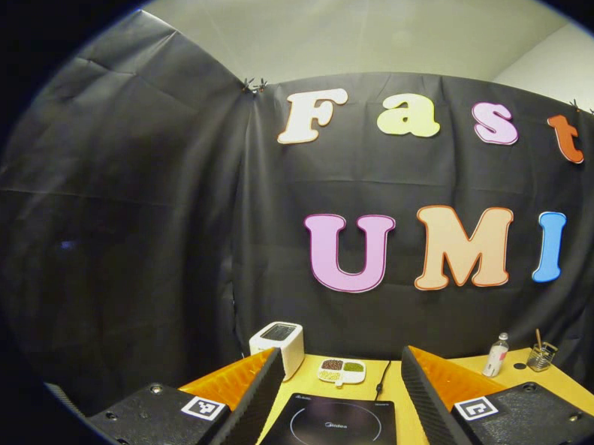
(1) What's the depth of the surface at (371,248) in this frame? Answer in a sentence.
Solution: Its depth is about 75.2 cm.
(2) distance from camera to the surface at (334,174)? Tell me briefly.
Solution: Somewhere near 83.2 cm.
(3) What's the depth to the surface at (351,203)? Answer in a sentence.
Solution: It's 79.7 cm away.
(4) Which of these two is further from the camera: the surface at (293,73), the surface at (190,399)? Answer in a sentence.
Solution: The farther one is the surface at (293,73).
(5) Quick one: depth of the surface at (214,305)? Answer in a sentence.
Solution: It's 84.9 cm away.
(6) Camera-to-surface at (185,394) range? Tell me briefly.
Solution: 7.3 cm.
